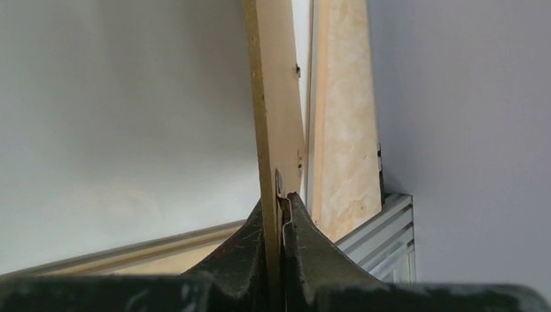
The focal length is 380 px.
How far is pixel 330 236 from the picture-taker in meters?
0.452

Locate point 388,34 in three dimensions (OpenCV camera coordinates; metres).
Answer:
(0.152, -0.164, 0.504)

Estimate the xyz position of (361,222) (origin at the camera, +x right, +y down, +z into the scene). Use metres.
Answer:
(0.111, 0.085, 0.490)

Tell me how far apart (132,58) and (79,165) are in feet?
0.274

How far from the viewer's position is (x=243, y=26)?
1.105 ft

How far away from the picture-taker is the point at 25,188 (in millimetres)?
245

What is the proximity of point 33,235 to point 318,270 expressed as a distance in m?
0.239

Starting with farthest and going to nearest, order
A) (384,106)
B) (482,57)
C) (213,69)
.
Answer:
(384,106) → (482,57) → (213,69)

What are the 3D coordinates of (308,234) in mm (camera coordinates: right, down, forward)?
(9, 21, 102)

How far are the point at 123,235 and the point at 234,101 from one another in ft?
0.462

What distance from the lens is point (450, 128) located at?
1.588ft

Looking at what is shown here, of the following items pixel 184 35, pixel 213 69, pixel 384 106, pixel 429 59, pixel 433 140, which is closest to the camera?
pixel 184 35

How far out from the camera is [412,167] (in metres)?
0.547

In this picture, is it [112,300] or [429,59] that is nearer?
[112,300]

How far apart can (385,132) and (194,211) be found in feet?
1.105

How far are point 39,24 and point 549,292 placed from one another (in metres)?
0.584

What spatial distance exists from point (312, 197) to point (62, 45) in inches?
10.77

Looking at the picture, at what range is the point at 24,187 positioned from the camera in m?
0.244

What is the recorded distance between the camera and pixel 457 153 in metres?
0.489

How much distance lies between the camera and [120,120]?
0.909ft

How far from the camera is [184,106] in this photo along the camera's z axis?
1.015 ft

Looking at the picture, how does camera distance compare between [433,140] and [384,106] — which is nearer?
[433,140]
